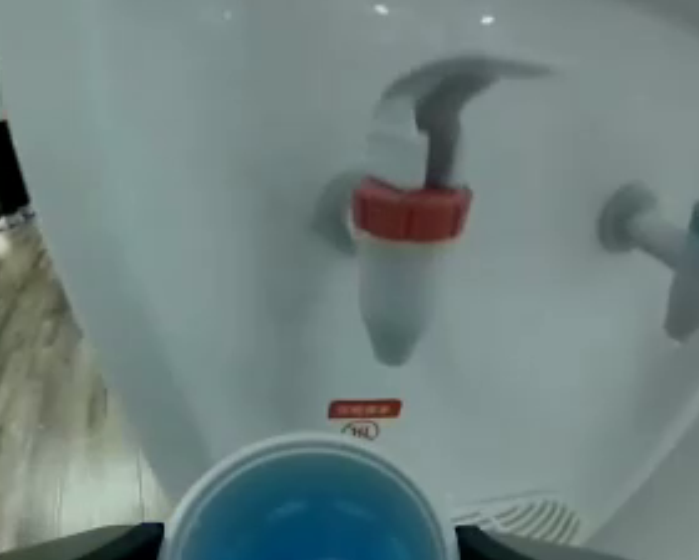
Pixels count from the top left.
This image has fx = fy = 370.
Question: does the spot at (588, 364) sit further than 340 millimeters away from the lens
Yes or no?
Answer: no

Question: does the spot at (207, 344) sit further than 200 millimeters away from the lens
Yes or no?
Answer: no

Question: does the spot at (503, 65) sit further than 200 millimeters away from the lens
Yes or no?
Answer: no

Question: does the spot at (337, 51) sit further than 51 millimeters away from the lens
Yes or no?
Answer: yes

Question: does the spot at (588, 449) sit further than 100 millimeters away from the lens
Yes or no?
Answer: yes

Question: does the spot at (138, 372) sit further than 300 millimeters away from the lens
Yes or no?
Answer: no

